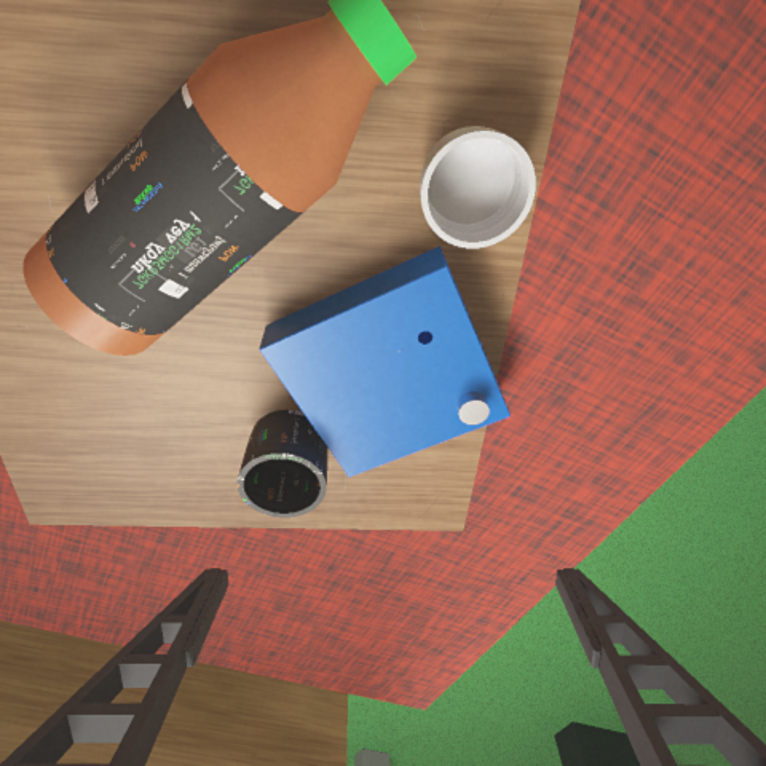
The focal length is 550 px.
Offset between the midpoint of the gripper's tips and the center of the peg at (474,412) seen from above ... 48 millimetres
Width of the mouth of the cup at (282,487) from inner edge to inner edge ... 39 millimetres
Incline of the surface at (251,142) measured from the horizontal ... 4°
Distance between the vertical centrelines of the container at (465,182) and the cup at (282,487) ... 169 millimetres
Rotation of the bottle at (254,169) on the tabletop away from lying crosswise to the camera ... 39°
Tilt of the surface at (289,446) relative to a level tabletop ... 90°
